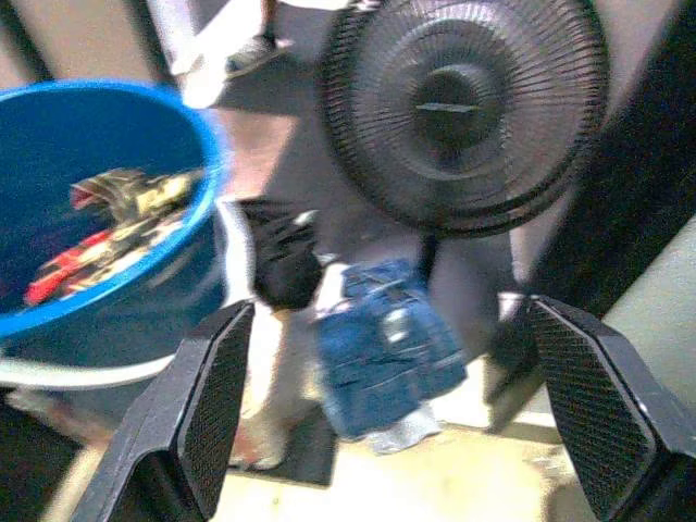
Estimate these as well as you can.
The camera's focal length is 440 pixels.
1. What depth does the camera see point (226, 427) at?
92 millimetres
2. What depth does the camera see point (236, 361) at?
100 millimetres
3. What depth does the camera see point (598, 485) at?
83 millimetres
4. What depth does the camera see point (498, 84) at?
490 millimetres
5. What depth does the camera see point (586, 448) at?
88 millimetres
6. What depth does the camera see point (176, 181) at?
516 millimetres
